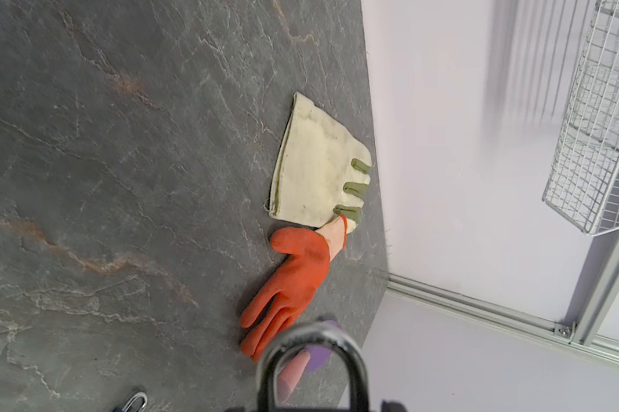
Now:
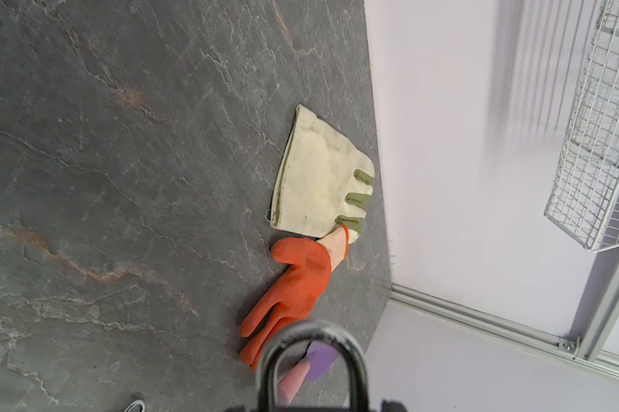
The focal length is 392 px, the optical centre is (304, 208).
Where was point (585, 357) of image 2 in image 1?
[581, 341]
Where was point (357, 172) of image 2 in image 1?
[354, 161]
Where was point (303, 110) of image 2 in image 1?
[301, 98]
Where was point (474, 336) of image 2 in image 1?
[471, 323]
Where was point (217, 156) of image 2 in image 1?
[215, 145]
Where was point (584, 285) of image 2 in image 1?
[580, 271]
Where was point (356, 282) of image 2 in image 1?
[354, 272]
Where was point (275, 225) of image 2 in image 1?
[274, 214]
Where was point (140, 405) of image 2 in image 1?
[142, 398]
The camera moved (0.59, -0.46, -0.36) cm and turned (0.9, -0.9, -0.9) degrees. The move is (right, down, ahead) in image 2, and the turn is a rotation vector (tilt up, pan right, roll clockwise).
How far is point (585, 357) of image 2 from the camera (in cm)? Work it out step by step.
Same point in image 1: (581, 341)
Lens distortion: small, but non-square pixels can throw off triangulation
Depth ≈ 75.6 cm
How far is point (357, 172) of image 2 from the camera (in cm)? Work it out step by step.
Same point in image 1: (354, 161)
Lens distortion: small
With the camera's turn undone = (354, 161) rotated by (-0.9, 0.9, 0.9) degrees = (361, 168)
Parallax in x = 361 - 357 = 4 px, too small to triangulate
Depth ≈ 56.9 cm
